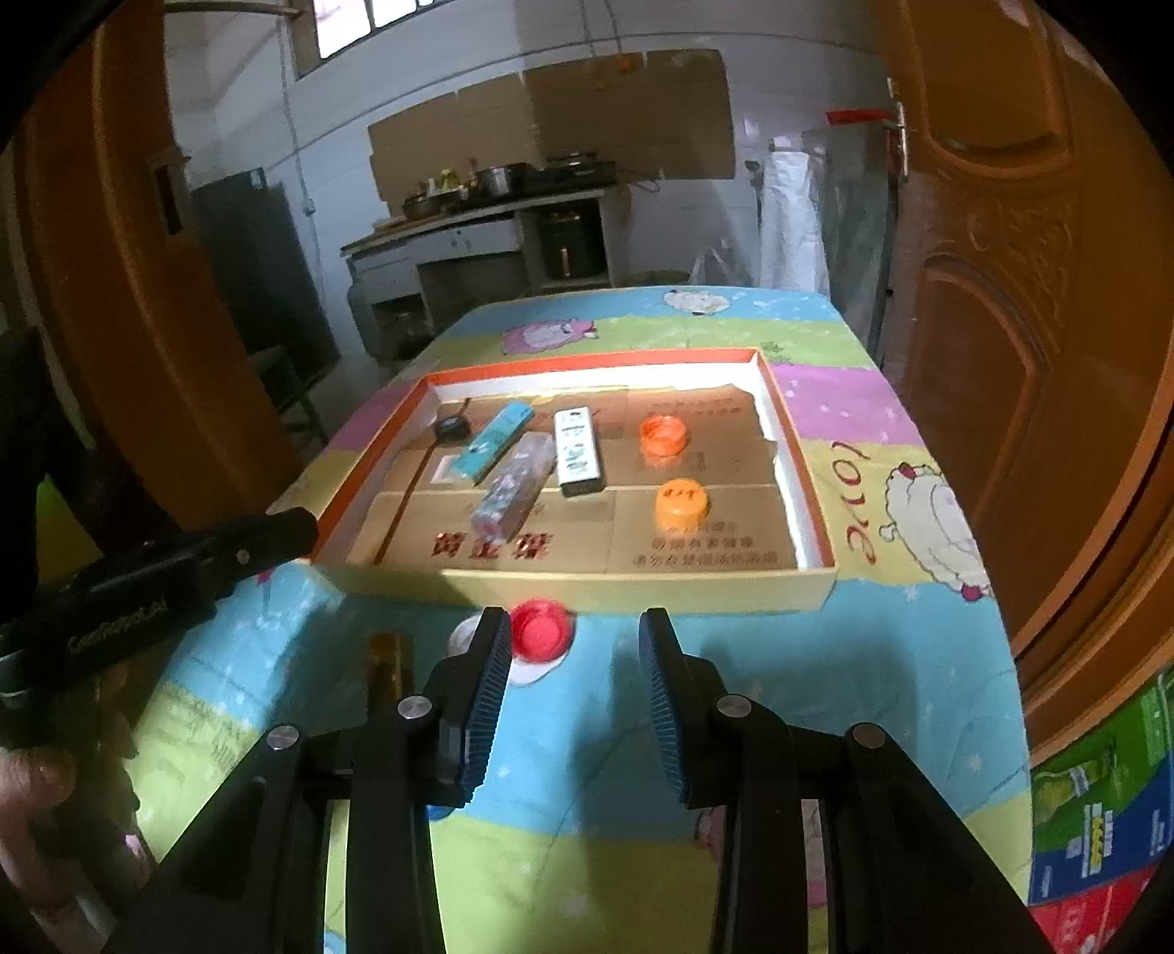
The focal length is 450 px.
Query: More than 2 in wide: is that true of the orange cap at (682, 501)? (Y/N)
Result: N
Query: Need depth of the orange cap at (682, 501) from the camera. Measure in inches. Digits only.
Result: 9.8
